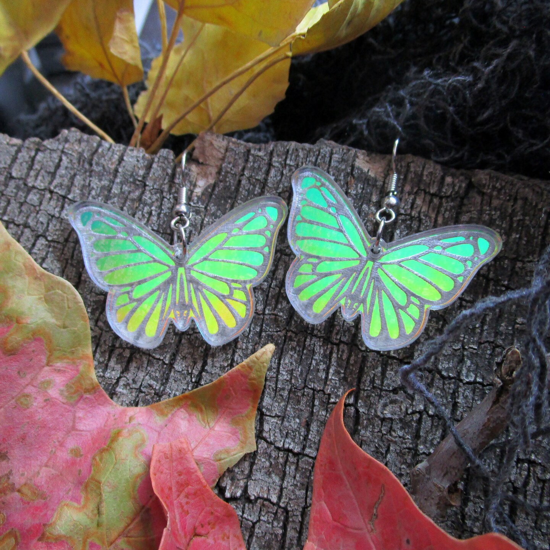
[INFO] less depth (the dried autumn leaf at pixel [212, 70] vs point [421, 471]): Point [421, 471].
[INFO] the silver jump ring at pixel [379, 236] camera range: 16.3 centimeters.
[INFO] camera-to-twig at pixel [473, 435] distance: 14.0 centimeters.
